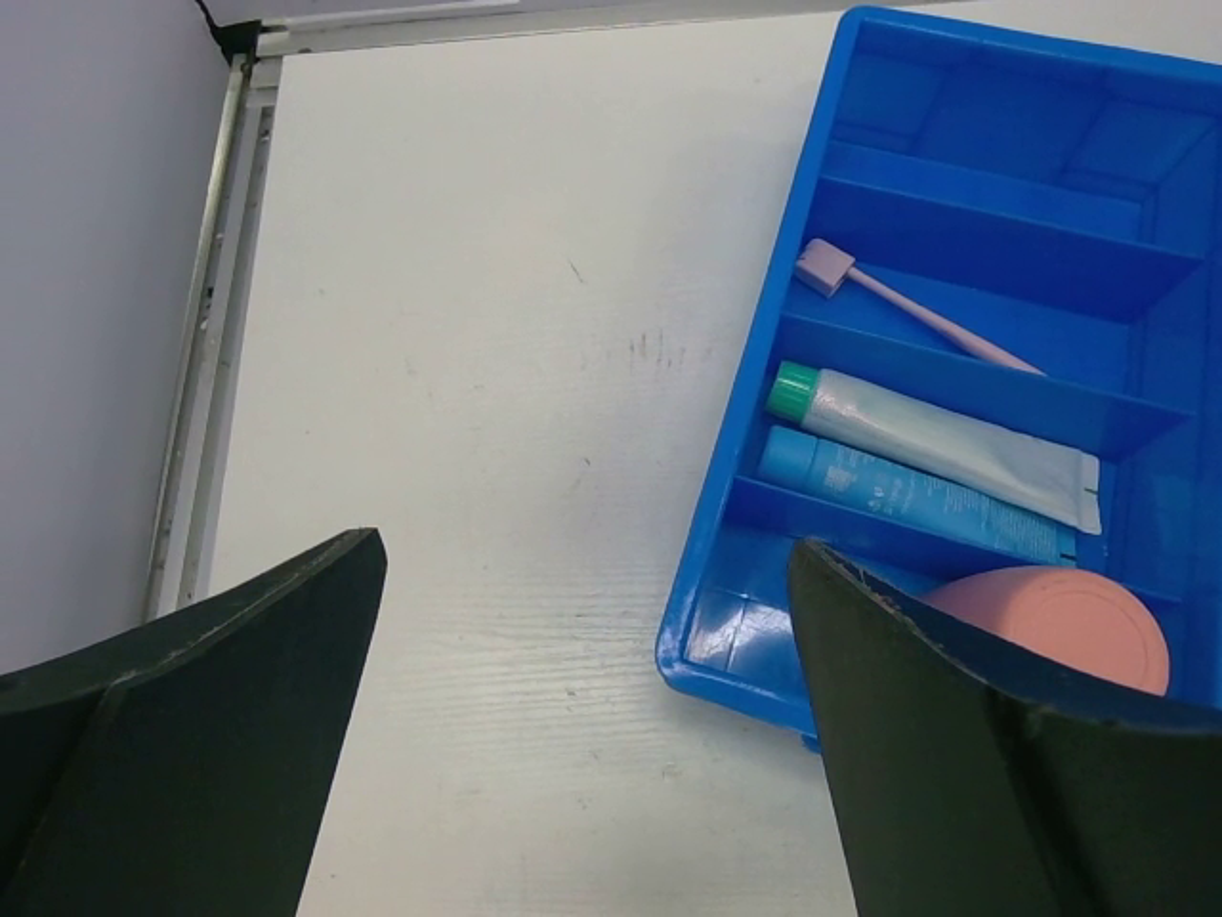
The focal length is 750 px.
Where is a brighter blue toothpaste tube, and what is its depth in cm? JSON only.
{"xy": [825, 469], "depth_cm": 34.3}
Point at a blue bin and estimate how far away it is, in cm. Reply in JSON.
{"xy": [1020, 180], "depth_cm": 42.0}
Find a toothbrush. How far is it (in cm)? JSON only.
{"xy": [825, 266], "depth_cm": 39.5}
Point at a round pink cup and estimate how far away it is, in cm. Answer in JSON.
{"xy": [1072, 616], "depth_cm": 24.1}
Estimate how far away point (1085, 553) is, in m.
0.344
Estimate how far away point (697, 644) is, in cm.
34.9
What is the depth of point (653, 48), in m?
0.482
